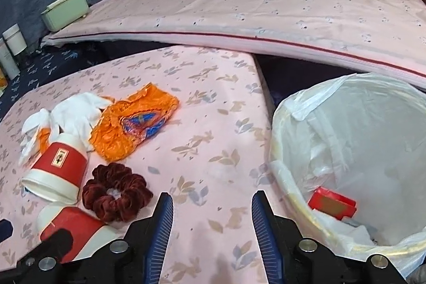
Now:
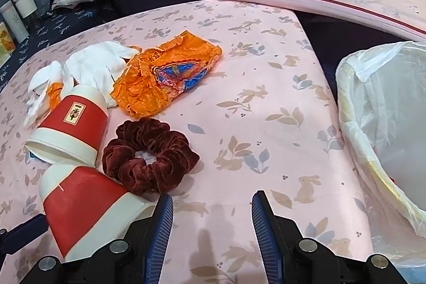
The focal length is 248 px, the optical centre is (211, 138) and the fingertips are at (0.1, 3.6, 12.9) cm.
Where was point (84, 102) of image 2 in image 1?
[67, 148]
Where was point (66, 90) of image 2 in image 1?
[53, 136]
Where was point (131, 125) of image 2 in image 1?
[102, 168]
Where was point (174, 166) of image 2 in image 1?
[132, 202]
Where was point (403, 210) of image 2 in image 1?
[321, 234]
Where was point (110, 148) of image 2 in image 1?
[87, 187]
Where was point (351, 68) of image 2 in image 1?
[287, 110]
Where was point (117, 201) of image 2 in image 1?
[95, 233]
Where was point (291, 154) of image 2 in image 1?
[226, 190]
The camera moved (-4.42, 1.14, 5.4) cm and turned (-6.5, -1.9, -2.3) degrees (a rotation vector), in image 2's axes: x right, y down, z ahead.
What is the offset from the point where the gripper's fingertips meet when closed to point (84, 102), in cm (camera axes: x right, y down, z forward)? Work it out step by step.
In image 1: (67, 148)
Lens distortion: too large to triangulate
Depth by eye ≈ 23.6 cm
Right of the camera ≈ -13.6 cm
Down from the camera ≈ -3.9 cm
Offset = (right, down, depth) − fingertips = (-13.6, -3.9, 23.6) − (0.1, 3.6, 12.9) = (-13.7, -7.5, 10.7) cm
Between the fingers? no
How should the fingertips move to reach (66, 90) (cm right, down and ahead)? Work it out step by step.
In image 1: (53, 136)
Lens distortion: too large to triangulate
Depth by eye ≈ 27.9 cm
Right of the camera ≈ -19.1 cm
Down from the camera ≈ -6.3 cm
Offset = (right, down, depth) − fingertips = (-19.1, -6.3, 27.9) − (0.1, 3.6, 12.9) = (-19.2, -9.9, 15.0) cm
Between the fingers? no
